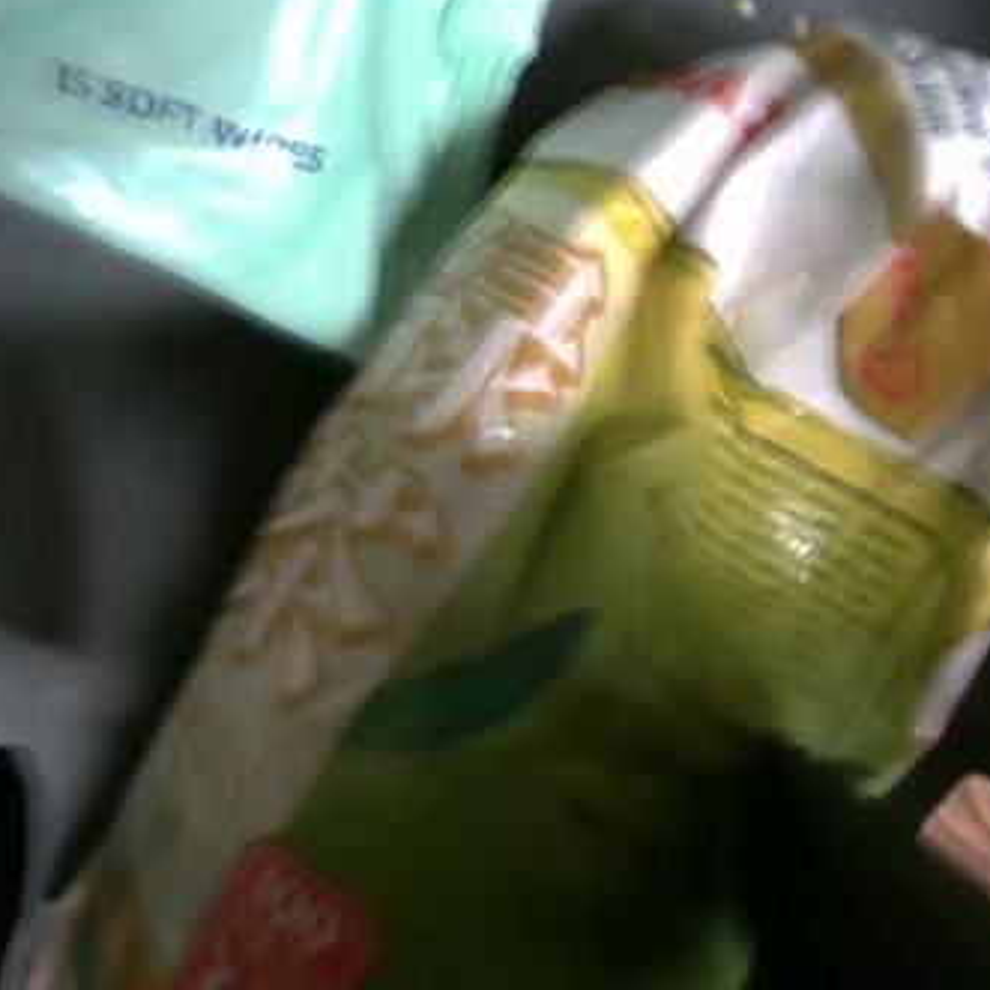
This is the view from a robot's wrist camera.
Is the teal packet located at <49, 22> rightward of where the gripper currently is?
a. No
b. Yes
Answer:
a
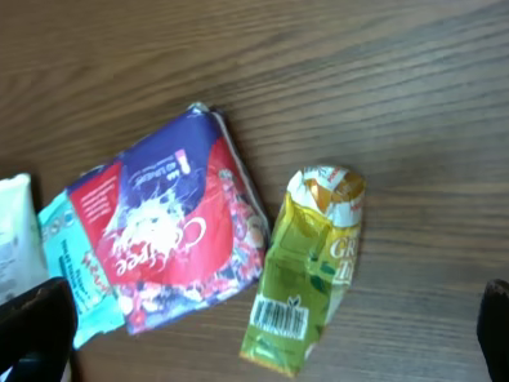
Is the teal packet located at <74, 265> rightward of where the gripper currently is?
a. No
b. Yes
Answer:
a
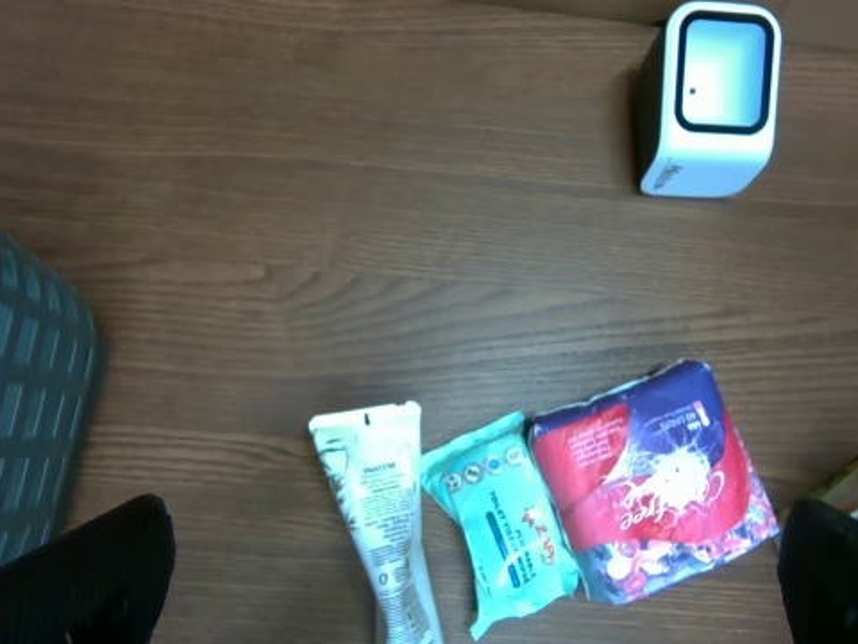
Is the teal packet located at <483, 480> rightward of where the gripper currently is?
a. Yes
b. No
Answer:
a
